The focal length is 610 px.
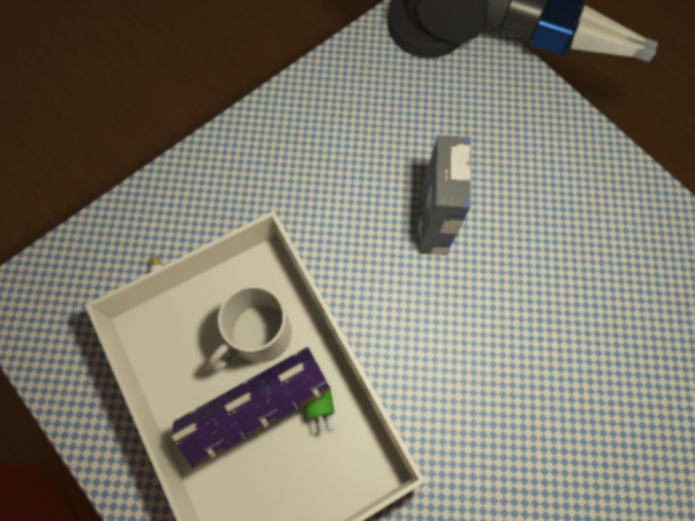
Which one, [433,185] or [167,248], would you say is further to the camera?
[167,248]

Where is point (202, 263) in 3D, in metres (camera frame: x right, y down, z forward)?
(-0.193, 0.003, 0.816)

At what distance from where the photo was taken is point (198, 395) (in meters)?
0.795

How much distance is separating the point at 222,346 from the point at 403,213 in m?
0.322

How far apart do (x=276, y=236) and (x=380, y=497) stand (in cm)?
37.1

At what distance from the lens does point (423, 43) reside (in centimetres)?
92.8

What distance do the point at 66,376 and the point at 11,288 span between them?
15.0 cm

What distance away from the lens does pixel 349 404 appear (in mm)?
792

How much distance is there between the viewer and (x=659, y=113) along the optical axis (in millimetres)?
1952

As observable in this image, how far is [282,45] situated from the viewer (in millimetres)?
2025

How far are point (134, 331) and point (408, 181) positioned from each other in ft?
1.437

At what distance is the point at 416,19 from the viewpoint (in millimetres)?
920

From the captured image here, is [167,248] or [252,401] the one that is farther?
[167,248]

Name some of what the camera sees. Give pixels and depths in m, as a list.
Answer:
- box (249,407): 0.715 m
- mug (252,327): 0.818 m
- plug (319,411): 0.753 m

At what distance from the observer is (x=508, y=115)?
3.048ft

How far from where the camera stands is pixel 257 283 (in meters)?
0.841

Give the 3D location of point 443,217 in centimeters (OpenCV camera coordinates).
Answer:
(11.5, -5.2, 72.4)
